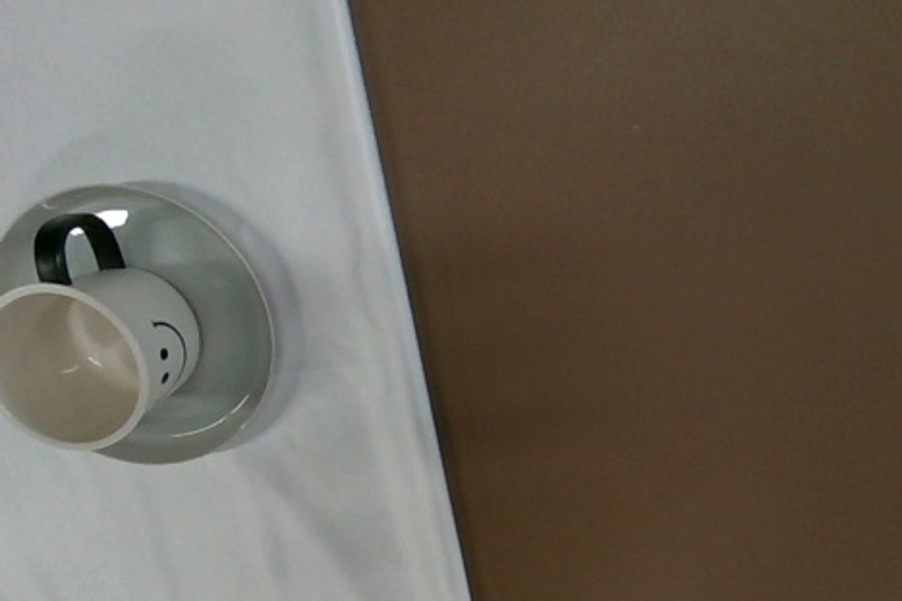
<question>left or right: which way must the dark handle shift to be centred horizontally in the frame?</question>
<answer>Right.</answer>
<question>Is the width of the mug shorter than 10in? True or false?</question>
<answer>True.</answer>
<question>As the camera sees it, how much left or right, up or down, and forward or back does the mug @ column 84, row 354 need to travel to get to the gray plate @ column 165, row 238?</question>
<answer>3in to the right, then 3in up, then 1in back.</answer>
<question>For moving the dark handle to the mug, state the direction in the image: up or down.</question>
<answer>Down.</answer>
